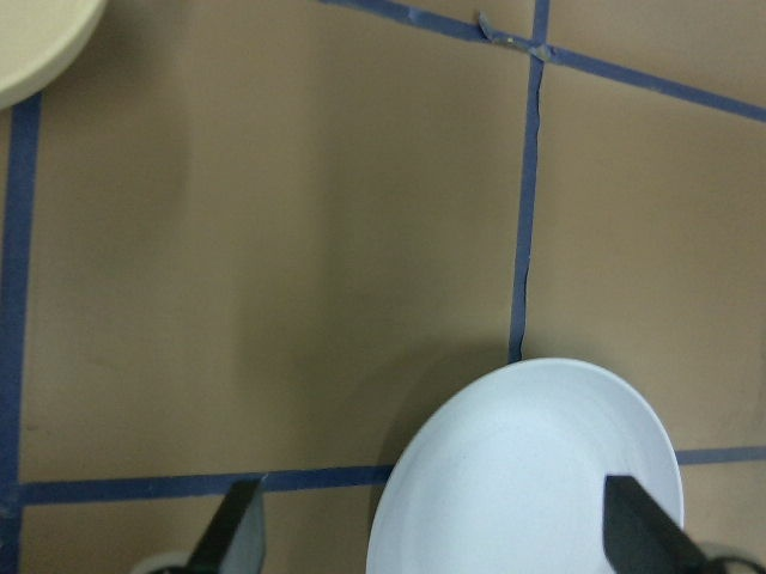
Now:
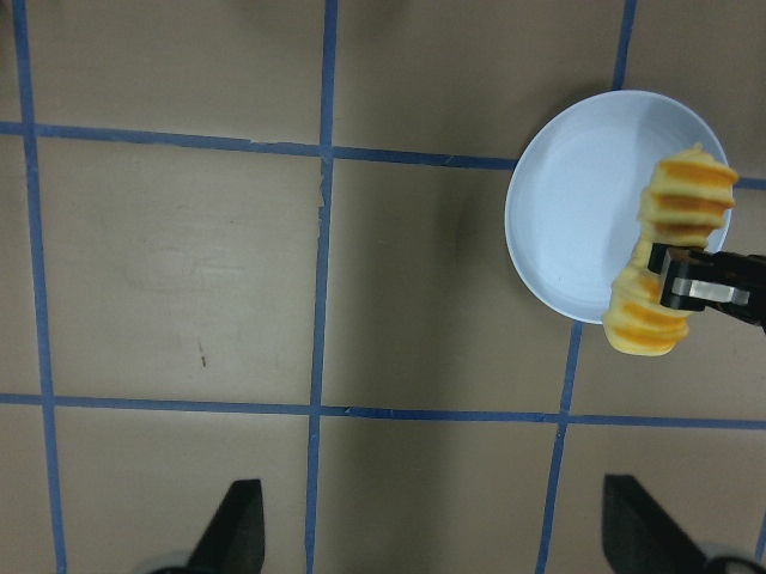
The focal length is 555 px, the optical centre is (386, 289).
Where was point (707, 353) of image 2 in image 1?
out of view
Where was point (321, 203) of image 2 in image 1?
out of view
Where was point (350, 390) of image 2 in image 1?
out of view
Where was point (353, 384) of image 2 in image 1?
out of view
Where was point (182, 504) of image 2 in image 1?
out of view
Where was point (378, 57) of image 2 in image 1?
[120, 311]
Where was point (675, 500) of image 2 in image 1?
out of view
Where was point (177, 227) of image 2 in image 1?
out of view
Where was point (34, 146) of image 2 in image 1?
out of view
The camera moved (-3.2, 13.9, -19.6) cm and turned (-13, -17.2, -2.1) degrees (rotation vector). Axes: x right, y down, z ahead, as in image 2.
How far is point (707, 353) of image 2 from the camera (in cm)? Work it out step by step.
Same point in image 1: out of view, so can't triangulate
Depth by eye ≈ 54.0 cm
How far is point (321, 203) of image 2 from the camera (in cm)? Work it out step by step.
Same point in image 1: out of view, so can't triangulate
Depth by eye ≈ 47.9 cm
